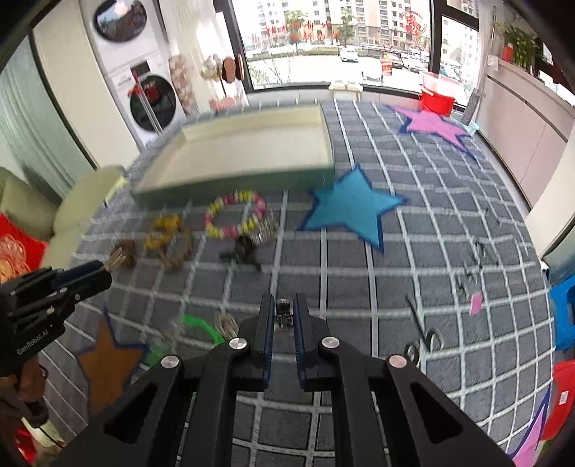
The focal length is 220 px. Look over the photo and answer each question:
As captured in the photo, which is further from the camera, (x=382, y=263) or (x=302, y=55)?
(x=302, y=55)

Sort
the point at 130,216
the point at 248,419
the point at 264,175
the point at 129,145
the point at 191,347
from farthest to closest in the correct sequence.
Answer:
the point at 129,145
the point at 130,216
the point at 264,175
the point at 191,347
the point at 248,419

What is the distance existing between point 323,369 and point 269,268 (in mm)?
144

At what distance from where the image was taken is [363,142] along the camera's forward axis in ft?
0.996

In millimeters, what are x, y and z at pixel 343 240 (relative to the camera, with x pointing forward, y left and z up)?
(210, -60, 5)

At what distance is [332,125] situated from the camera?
34.6 cm

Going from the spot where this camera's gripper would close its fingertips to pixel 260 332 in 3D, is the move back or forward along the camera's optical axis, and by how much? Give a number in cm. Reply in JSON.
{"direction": "back", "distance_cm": 5.0}

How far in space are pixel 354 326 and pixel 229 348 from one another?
12.4cm

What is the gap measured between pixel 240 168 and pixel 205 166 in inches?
2.65

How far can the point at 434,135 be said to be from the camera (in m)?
0.306

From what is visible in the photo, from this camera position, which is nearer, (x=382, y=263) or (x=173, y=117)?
(x=382, y=263)

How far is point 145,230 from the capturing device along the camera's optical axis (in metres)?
0.265

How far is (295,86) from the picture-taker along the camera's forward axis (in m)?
1.640

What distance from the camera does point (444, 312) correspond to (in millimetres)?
151

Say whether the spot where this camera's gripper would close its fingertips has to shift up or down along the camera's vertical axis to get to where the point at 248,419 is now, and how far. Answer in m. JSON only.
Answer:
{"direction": "down", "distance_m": 0.098}

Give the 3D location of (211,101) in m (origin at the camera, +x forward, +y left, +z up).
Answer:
(1.539, 0.599, 1.235)

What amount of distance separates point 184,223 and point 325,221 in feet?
0.555

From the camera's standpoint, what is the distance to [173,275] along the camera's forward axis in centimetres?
21.5

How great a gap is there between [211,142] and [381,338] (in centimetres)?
39.9

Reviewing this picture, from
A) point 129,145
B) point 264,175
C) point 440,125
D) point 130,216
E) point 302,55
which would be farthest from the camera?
point 302,55

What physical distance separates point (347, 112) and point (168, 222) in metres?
0.387

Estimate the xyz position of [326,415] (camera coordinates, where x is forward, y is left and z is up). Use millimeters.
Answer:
(126, -33, -126)

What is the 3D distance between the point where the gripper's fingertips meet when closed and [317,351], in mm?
60

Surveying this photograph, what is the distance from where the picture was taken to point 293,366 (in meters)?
0.152

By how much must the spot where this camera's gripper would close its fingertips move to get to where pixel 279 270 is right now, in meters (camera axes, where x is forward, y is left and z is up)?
(0.072, 0.003, 0.013)

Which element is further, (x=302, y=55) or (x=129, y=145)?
(x=302, y=55)

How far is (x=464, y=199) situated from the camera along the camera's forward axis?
21.5 cm
